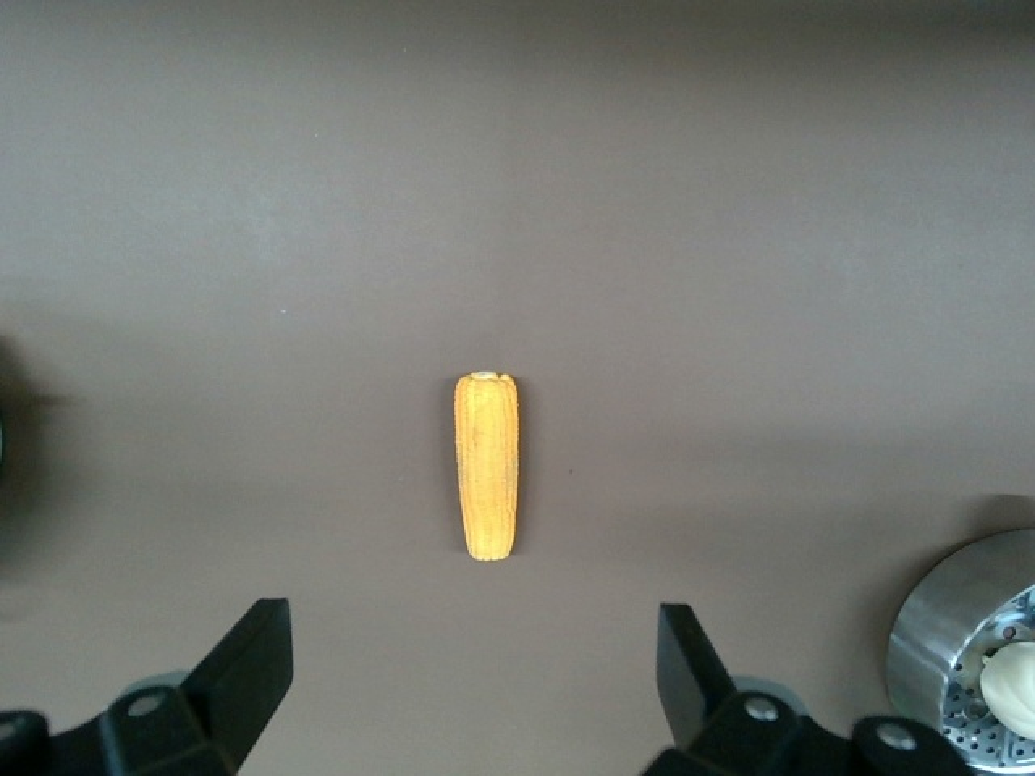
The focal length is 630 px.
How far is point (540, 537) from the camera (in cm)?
54.9
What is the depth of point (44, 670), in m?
0.59
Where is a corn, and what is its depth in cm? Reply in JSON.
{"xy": [487, 395], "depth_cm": 48.9}
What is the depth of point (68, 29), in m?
0.51
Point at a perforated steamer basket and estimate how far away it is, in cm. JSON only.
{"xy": [972, 607], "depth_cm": 47.8}
